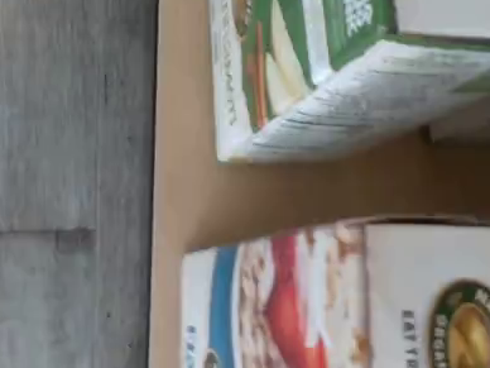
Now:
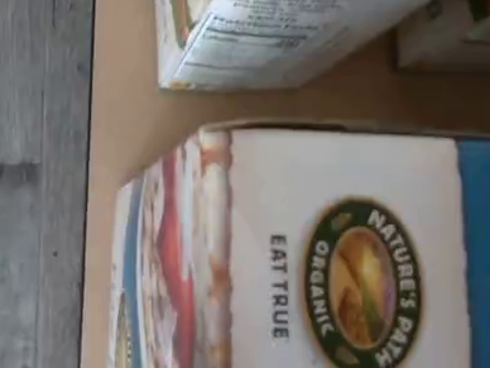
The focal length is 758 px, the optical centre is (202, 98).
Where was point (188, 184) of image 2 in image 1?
[318, 265]
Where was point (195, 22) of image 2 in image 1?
[277, 114]
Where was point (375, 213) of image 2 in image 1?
[480, 291]
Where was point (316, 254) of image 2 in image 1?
[437, 326]
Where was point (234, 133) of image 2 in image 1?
[368, 228]
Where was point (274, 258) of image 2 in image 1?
[405, 330]
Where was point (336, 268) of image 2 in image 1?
[453, 337]
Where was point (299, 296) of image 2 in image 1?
[426, 360]
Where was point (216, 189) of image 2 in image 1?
[357, 274]
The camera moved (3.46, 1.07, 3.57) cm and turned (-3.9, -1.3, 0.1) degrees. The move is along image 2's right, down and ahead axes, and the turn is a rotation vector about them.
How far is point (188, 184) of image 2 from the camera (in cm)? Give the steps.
Match in image 1: (318, 265)
Lens distortion: small
With the camera's turn undone = (318, 265) rotated by (3.9, 1.3, -0.1) degrees = (334, 212)
Shift in x = 334 - 188 = 146 px
Pixels from centre = 334 - 202 = 132 px
Depth = (focal length * move right - pixels from centre * move ahead) / shift = (758 * 3.46 - 132 * 3.57) / 146 = (2622.68 - 471.24) / 146 = 2151.44 / 146 = 14.7 cm
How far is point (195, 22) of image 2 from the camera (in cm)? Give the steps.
Match in image 1: (277, 114)
Lens distortion: small
With the camera's turn undone = (277, 114) rotated by (3.9, 1.3, -0.1) degrees = (294, 62)
Shift in x = 294 - 195 = 99 px
Pixels from centre = 294 - 202 = 92 px
Depth = (focal length * move right - pixels from centre * move ahead) / shift = (758 * 3.46 - 92 * 3.57) / 99 = (2622.68 - 328.44) / 99 = 2294.24 / 99 = 23.2 cm
